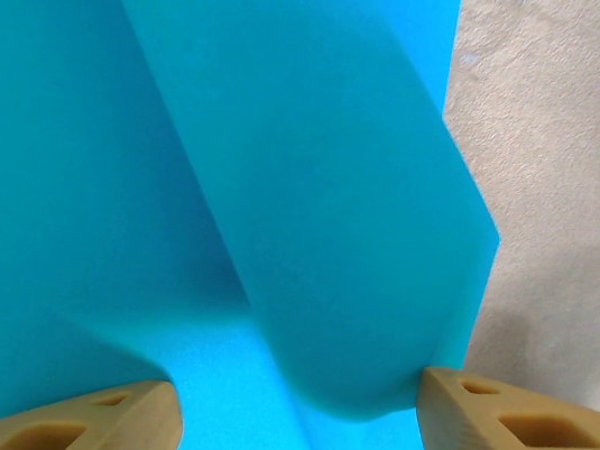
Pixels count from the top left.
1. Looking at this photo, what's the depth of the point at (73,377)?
That's 7.7 centimeters.
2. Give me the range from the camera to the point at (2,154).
The depth is 6.4 centimeters.
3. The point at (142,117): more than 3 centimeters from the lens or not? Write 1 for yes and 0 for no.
1
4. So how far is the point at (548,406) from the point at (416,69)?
It's about 6.3 centimeters.
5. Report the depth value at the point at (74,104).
6.6 centimeters, roughly.
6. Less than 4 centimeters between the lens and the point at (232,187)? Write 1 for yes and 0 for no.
0
